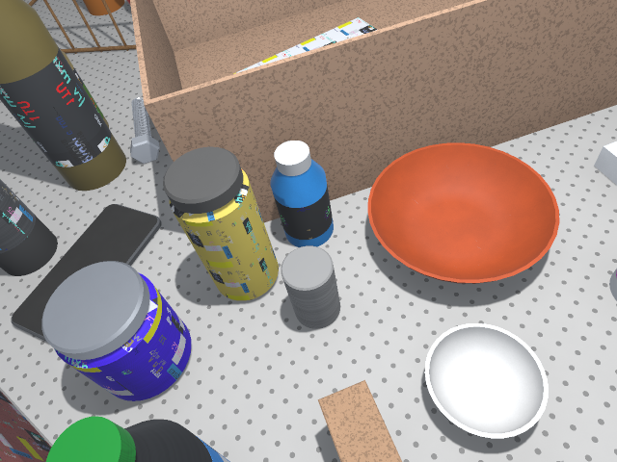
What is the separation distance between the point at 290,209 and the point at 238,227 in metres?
0.073

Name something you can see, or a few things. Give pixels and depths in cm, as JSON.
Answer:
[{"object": "jar", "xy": [222, 221], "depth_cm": 32.9}, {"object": "bowl", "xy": [463, 213], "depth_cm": 44.3}, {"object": "bottle", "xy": [301, 195], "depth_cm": 39.0}]

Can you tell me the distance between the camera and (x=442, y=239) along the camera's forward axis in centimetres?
42.8

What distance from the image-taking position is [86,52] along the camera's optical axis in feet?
2.492

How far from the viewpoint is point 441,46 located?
381mm

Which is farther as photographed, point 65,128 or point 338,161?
point 65,128

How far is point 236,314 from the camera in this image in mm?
415

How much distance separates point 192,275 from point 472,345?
0.865ft

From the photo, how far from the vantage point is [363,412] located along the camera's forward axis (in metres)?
0.290

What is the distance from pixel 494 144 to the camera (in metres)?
0.496

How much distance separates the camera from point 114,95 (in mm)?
667

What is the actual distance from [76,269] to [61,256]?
0.130ft

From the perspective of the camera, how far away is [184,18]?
2.242ft

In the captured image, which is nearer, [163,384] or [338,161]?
[163,384]

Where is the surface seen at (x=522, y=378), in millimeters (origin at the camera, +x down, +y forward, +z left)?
(109, 337, -158)

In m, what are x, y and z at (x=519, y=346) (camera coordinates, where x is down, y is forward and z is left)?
(0.086, 0.338, -0.156)

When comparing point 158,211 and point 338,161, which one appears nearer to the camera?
point 338,161

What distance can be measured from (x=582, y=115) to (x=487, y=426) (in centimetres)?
37.0
